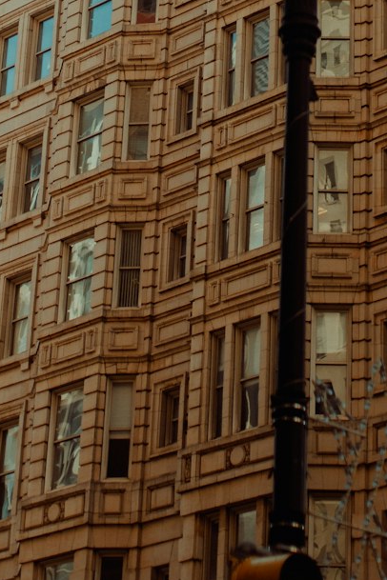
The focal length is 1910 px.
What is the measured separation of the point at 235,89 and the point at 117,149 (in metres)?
3.78

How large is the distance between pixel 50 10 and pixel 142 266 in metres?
8.80

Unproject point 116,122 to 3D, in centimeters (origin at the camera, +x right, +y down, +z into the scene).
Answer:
(-171, -373, 4238)

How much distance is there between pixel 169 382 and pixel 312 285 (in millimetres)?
4714

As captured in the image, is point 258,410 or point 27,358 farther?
point 27,358

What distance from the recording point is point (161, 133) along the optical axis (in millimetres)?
41716

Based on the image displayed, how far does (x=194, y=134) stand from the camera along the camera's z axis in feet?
134

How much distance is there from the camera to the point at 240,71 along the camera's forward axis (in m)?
39.6

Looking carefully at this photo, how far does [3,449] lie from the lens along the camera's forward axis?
144 feet

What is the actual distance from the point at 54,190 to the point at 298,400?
31595 mm

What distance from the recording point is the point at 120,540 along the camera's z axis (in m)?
38.7

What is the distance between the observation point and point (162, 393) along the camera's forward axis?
130 feet

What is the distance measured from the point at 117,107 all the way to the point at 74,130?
1.62 metres

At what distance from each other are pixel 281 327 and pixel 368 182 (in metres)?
24.9

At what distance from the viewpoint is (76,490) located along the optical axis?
39415mm

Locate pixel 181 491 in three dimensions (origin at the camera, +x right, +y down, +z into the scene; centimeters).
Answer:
(-22, 389, 3727)

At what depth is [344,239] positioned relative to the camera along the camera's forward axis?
36424 mm

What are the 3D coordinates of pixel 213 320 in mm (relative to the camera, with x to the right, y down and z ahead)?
(391, 605, 38156)

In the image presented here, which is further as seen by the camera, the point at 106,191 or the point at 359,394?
the point at 106,191

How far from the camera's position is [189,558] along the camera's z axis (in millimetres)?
36504
